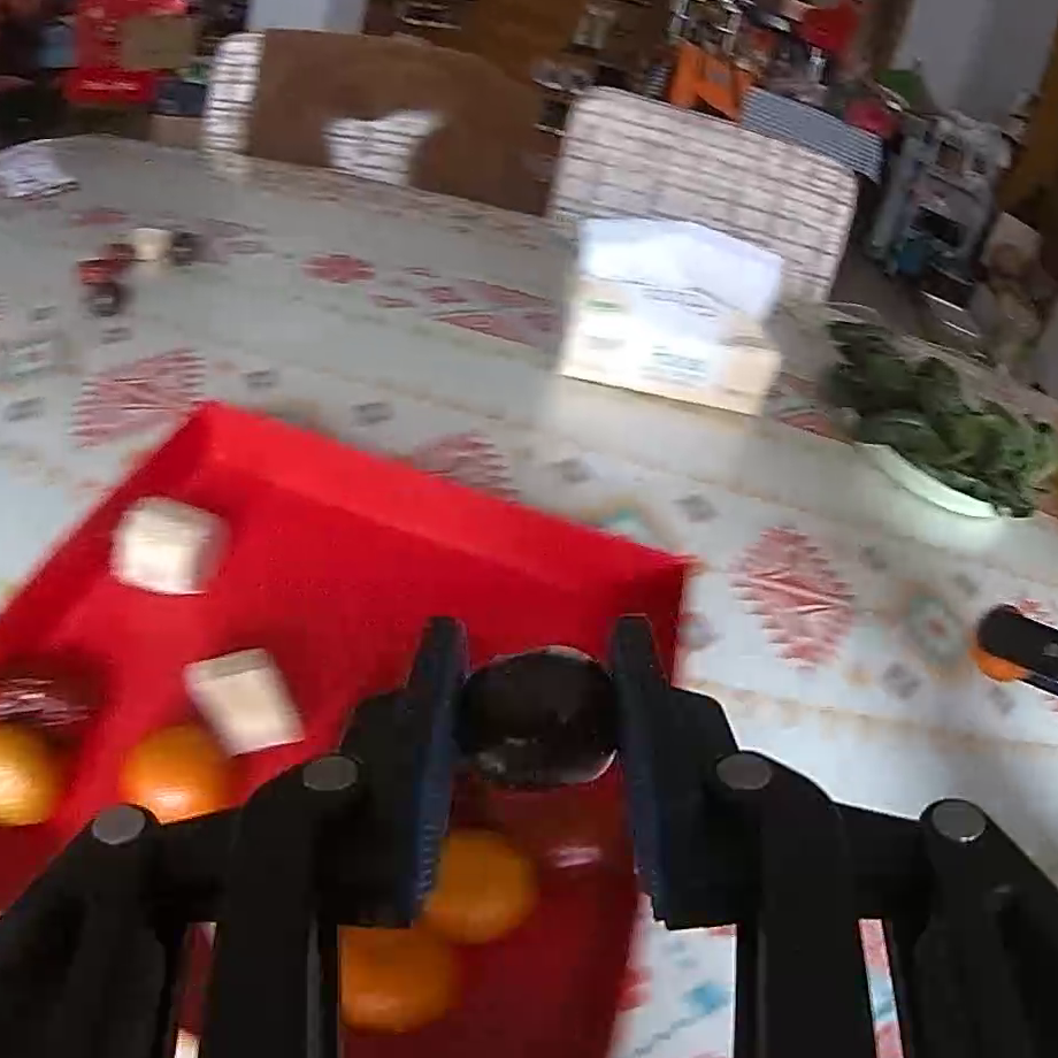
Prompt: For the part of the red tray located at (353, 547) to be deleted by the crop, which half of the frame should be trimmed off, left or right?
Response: left

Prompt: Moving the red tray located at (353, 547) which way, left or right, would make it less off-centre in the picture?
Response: right

